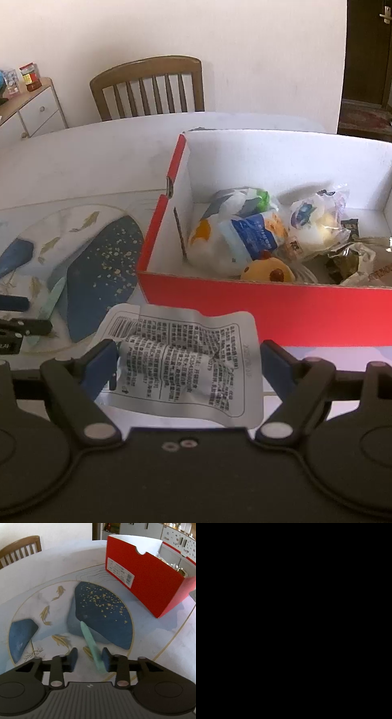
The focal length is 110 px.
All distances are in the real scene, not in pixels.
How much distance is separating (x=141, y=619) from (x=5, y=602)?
32.5 centimetres

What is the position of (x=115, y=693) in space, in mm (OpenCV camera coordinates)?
(10, 39, 51)

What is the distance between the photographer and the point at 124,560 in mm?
215

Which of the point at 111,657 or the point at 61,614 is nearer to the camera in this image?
the point at 111,657

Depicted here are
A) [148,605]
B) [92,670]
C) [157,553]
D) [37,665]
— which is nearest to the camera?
[37,665]

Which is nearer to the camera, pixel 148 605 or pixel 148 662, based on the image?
pixel 148 662

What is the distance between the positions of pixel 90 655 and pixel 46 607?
0.13 meters

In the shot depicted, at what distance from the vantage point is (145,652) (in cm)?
17.3

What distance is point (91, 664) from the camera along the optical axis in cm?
15.7

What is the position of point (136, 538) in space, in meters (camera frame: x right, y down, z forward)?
(0.117, -0.240, 0.247)

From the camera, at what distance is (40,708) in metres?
0.04

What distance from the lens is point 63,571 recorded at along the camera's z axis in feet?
0.92

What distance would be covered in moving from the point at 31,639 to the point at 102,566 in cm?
27.0

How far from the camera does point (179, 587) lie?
135 mm

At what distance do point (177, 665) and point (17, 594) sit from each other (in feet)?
1.29

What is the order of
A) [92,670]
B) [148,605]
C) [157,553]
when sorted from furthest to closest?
[157,553], [148,605], [92,670]

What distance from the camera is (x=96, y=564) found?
1.006ft

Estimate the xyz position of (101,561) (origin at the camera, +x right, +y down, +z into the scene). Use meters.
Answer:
(0.014, -0.185, 0.319)

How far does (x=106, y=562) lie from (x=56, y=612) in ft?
0.61

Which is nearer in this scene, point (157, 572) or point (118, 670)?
point (118, 670)

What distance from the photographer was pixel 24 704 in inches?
1.35

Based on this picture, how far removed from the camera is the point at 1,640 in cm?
16.0

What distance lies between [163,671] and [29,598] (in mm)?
274
